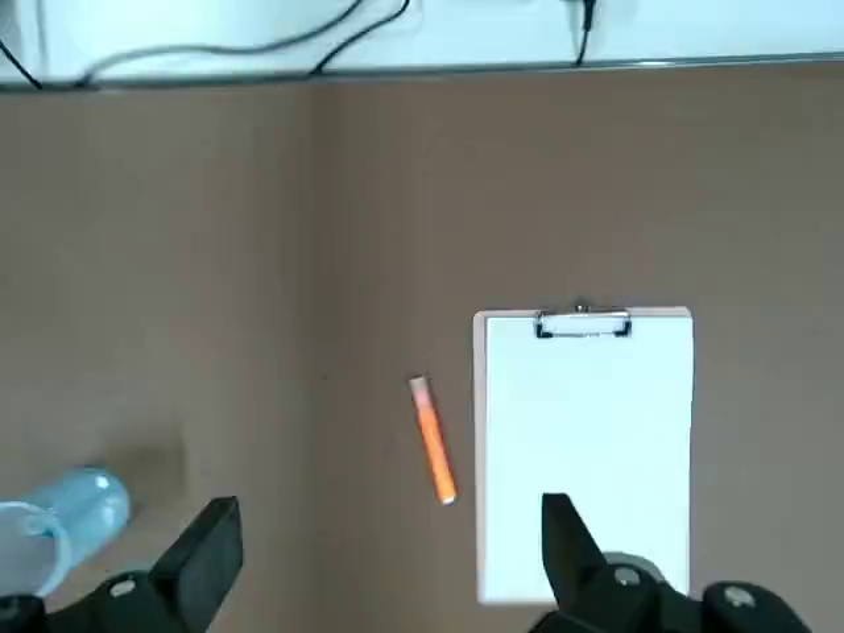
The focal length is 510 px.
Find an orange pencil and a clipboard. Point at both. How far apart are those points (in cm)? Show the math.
Orange pencil: pixel (426, 414), depth ≈ 52.4 cm
Clipboard: pixel (584, 388), depth ≈ 52.4 cm
Difference across the image ≈ 16.5 cm
Depth difference = 52.4 - 52.4 = 0.0 cm
Distance = √(difference across the image² + depth difference²) = √(16.5² + 0.0²) = 16.5 cm
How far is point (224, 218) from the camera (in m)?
0.520
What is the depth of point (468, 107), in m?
0.512
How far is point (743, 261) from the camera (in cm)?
51.7
